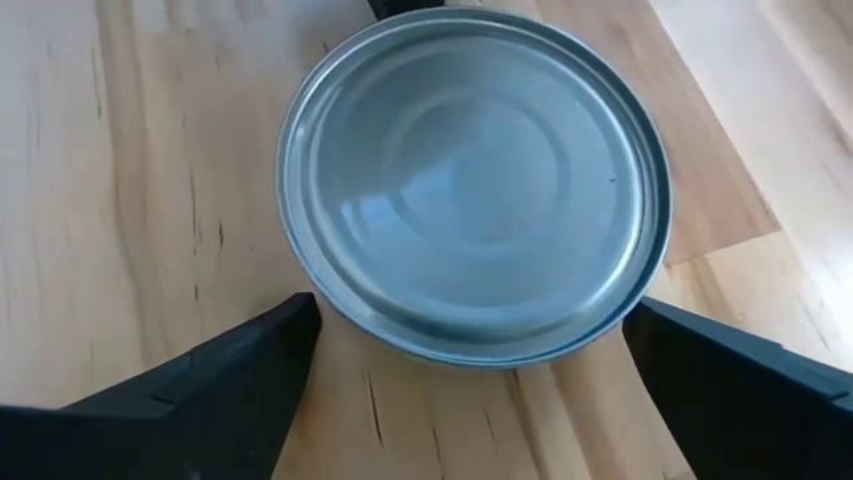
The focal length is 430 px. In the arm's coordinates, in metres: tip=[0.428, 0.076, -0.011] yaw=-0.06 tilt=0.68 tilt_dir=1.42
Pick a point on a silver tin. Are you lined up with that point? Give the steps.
Silver tin: at (472, 178)
Where the gripper would land if it went straight down: (477, 313)
Error right in the image ~ -0.005 m
Error up in the image ~ 0.024 m
Image right, in the arm's axes = (cos(yaw), sin(yaw)) = (cos(-0.06), sin(-0.06)) = (0.998, -0.060)
Image up, in the arm's axes = (-sin(yaw), cos(yaw)) = (0.060, 0.998)
Move = error right * image right + error up * image up = -0.005 * (0.998, -0.060) + 0.024 * (0.060, 0.998) = (-0.004, 0.024) m
New position = tip + move = (0.428, 0.076) + (-0.004, 0.024) = (0.424, 0.100) m
Distance to move = sqrt((-0.004)**2 + 0.024**2) = 0.024 m
Lined up (within 0.02 m)? 0.024 >= 0.02, so no
